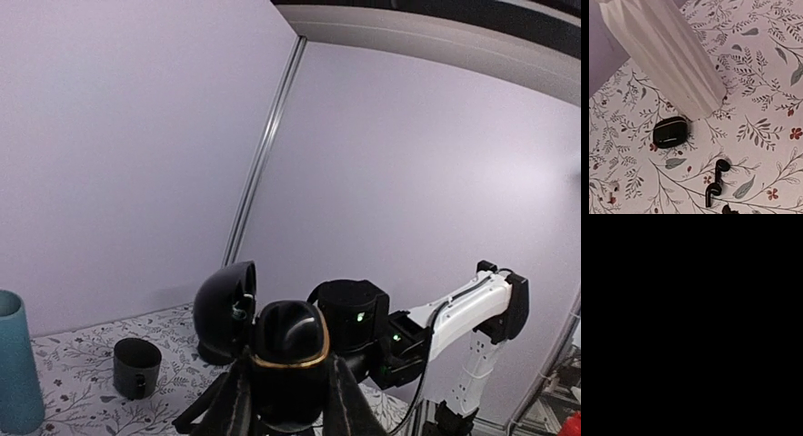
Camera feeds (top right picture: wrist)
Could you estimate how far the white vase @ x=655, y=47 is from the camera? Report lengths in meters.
Estimated at 0.306 meters.
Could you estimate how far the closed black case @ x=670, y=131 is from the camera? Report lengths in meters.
Estimated at 0.388 meters.
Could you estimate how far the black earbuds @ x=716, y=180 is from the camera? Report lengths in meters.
Estimated at 0.322 meters.
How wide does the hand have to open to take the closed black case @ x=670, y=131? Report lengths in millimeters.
54 millimeters or so.
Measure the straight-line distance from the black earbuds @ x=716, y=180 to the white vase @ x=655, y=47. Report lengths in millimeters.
About 175 millimeters, straight-line.
